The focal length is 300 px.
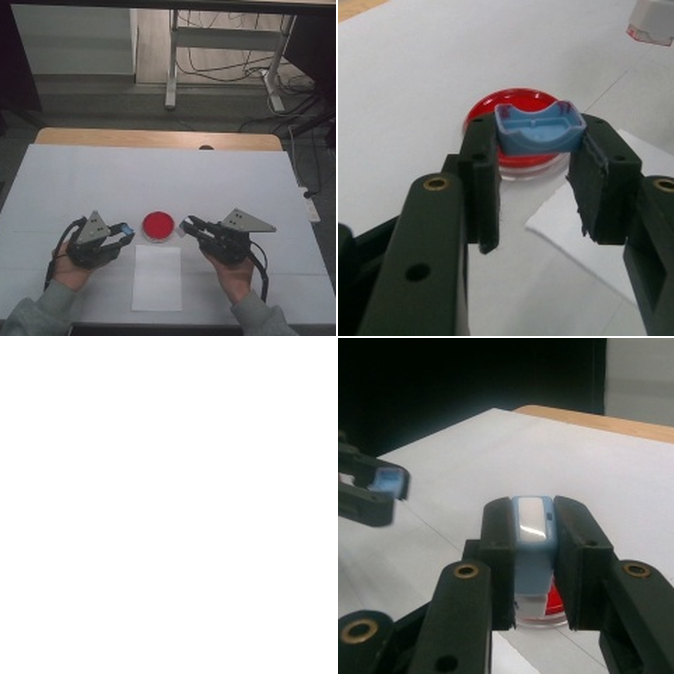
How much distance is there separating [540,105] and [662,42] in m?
0.093

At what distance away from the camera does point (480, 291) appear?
16.2 centimetres

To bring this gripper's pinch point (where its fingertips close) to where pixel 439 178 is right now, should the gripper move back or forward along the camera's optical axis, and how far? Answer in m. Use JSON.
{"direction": "back", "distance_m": 0.030}

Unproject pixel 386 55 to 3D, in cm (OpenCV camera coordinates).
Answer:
(-11.9, -11.2, 30.5)

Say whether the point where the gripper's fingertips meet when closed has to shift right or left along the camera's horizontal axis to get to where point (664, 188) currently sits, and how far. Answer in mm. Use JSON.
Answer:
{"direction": "right", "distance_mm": 30}

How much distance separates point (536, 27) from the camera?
0.324m

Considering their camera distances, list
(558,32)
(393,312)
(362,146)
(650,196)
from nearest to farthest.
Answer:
(393,312)
(650,196)
(362,146)
(558,32)

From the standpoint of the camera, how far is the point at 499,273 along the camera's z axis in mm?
167

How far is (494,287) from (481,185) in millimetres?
101

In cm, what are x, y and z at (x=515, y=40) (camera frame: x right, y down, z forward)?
(0.9, -13.1, 31.0)

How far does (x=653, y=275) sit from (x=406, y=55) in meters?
0.302

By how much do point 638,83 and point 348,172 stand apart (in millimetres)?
243

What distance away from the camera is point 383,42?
0.320 metres

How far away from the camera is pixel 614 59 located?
0.283 metres

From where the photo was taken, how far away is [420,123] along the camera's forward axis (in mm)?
242

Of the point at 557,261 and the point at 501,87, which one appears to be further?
the point at 501,87

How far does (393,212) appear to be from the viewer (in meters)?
0.194

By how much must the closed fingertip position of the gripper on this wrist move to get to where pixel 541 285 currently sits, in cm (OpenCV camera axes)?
(1.1, 6.7, 5.5)

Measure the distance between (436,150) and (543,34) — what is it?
180 mm

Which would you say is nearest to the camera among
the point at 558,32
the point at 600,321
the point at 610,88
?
the point at 600,321

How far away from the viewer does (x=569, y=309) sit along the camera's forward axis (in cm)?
15.4

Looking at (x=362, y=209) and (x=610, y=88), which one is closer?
(x=362, y=209)

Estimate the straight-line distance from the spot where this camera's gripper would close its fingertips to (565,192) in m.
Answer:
0.095

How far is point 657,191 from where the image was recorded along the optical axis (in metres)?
0.070

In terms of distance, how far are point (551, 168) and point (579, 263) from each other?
6.7 centimetres

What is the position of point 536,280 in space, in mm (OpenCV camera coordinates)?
(16, 61, 164)
